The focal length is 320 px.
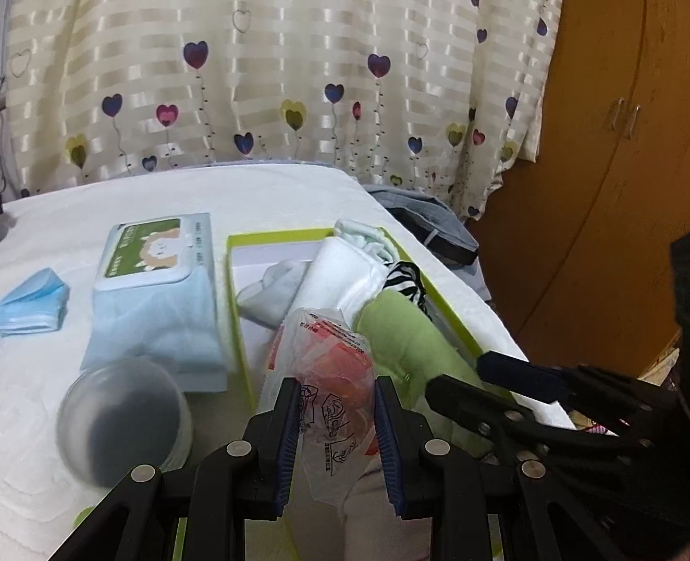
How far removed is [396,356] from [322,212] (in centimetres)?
26.5

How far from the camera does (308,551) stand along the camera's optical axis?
117mm

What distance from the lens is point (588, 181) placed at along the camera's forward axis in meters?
0.654

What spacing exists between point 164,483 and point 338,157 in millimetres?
770

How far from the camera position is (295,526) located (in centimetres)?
12.7

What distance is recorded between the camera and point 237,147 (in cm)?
59.8

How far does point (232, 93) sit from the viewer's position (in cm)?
52.2

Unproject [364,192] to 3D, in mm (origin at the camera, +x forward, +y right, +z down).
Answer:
(476, 29, -134)

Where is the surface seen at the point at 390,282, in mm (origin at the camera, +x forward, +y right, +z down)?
(215, 31, 1)

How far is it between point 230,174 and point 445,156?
0.661 m

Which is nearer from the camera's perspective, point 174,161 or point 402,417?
point 402,417

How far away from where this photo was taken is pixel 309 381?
0.110 m

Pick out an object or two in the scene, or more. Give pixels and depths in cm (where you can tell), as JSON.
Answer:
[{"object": "round lidded tub", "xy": [122, 418], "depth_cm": 10.9}, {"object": "wet-wipe pack", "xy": [153, 283], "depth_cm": 15.6}, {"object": "blue face mask", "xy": [31, 304]}, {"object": "wooden wardrobe", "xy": [648, 132]}, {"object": "green-rimmed box", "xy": [239, 335], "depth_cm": 18.5}]

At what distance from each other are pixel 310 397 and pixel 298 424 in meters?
0.011

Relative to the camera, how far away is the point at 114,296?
14.3cm

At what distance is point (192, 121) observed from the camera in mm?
568

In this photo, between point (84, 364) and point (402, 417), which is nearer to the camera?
point (402, 417)

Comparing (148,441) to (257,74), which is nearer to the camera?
(148,441)
